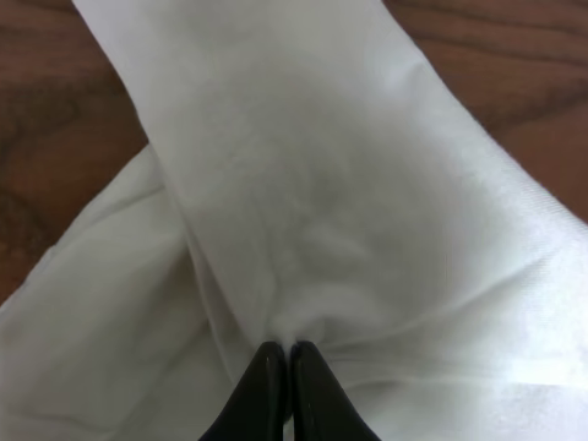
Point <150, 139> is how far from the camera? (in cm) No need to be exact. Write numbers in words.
Ten centimetres
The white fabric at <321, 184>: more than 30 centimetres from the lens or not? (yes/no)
No
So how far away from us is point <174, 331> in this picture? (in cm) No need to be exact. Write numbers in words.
Ten centimetres
